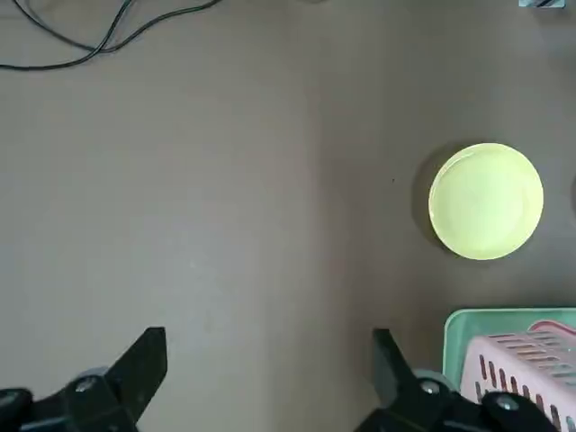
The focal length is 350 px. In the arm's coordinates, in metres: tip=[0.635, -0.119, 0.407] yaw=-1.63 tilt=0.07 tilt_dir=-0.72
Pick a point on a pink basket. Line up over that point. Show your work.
Pink basket: pixel (531, 364)
Going straight down, the gripper lands at: (277, 235)
Error right in the picture: about 0.298 m
Error up in the picture: about -0.134 m
Picture right, in the arm's axes = (cos(yaw), sin(yaw)) = (cos(-1.63), sin(-1.63)) = (-0.059, -0.998)
Picture up, in the arm's axes = (-sin(yaw), cos(yaw)) = (0.998, -0.059)
Move = error right * picture right + error up * picture up = 0.298 * (-0.059, -0.998) + (-0.134) * (0.998, -0.059) = (-0.151, -0.289) m
New position = tip + move = (0.635, -0.119) + (-0.151, -0.289) = (0.484, -0.408) m
Length of the move = sqrt((-0.151)^2 + (-0.289)^2) = 0.326 m
Lined up to begin with (within 0.02 m)? 0.326 >= 0.02, so no
